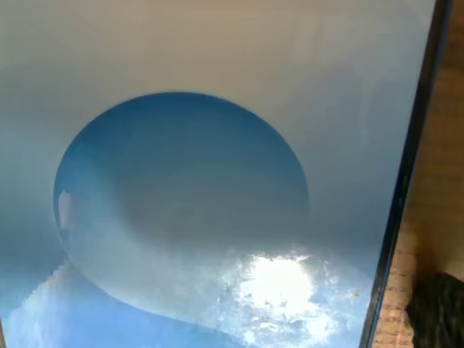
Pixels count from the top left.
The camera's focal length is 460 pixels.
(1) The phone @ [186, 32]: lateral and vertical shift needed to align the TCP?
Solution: 0.1 cm to the left; 5.7 cm up
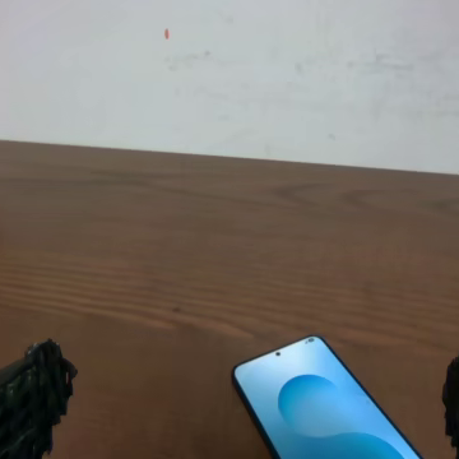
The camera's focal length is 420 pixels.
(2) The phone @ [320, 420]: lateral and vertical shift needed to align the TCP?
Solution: 3.9 cm to the right; 14.4 cm down
